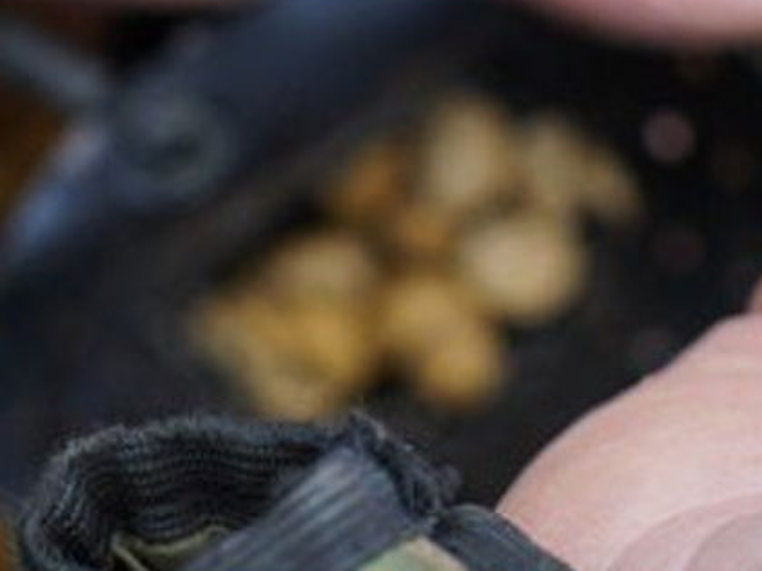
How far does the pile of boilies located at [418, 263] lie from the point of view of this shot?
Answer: 51.1 centimeters
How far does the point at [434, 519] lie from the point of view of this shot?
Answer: 31.9 centimeters
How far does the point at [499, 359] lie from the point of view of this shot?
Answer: 50.4 centimeters
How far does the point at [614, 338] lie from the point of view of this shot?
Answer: 50.5 centimeters
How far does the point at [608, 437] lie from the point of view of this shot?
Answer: 35.6 centimeters
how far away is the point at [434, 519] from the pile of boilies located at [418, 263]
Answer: 19.3 centimeters
